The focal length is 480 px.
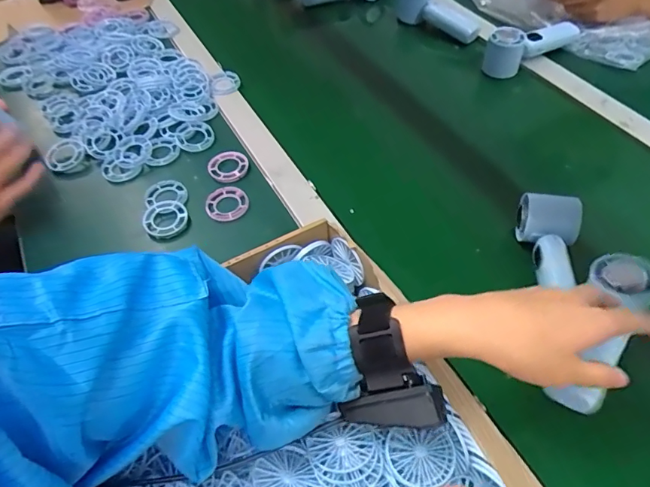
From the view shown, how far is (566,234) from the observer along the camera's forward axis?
0.496 metres

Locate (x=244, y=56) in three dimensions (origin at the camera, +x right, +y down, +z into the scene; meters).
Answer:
(-0.223, -0.514, 1.316)

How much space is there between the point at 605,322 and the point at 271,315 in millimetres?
221

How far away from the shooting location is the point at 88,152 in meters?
0.625

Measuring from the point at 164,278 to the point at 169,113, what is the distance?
41.6 centimetres

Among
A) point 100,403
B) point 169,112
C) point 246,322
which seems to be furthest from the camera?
point 169,112

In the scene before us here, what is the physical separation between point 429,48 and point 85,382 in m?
0.795

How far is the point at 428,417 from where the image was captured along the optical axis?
0.319 metres

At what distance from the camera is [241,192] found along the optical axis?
22.98 inches

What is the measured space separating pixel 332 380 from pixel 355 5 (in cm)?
79.2

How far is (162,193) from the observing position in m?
0.586

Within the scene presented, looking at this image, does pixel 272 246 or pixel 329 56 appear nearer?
pixel 272 246

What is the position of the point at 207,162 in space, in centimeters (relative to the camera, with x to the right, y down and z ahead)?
(-15.2, -10.4, 61.8)

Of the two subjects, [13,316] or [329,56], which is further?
[329,56]

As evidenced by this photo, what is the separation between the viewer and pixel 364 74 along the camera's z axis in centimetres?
101.2

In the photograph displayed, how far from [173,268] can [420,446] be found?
22.1 cm

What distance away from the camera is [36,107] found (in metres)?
0.692

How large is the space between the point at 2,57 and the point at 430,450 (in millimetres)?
841

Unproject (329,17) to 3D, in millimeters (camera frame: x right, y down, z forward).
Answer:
(9, -432, 914)

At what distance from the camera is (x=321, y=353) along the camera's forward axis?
314 mm

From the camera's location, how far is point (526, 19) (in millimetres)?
786

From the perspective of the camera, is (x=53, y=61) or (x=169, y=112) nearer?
(x=169, y=112)

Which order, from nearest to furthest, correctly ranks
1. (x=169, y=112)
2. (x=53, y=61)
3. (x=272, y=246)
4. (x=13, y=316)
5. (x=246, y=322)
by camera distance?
(x=13, y=316)
(x=246, y=322)
(x=272, y=246)
(x=169, y=112)
(x=53, y=61)
